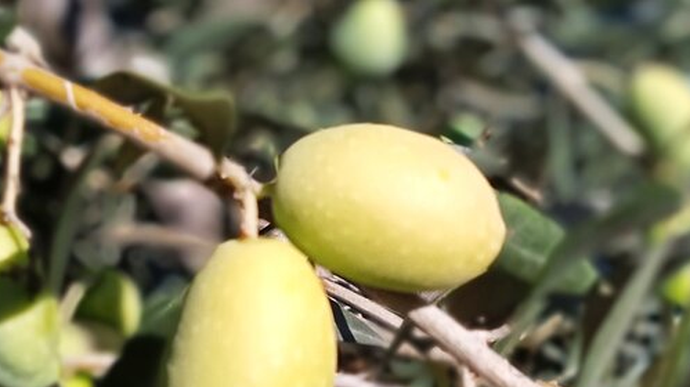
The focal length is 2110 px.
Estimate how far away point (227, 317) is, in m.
0.194
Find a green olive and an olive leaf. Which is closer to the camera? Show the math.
Green olive: pixel (248, 369), depth ≈ 19.3 cm
Olive leaf: pixel (538, 248), depth ≈ 23.1 cm
Comparison: 19.3 < 23.1
Closer to the camera: green olive
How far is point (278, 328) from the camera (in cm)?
19.3
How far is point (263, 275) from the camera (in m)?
0.193
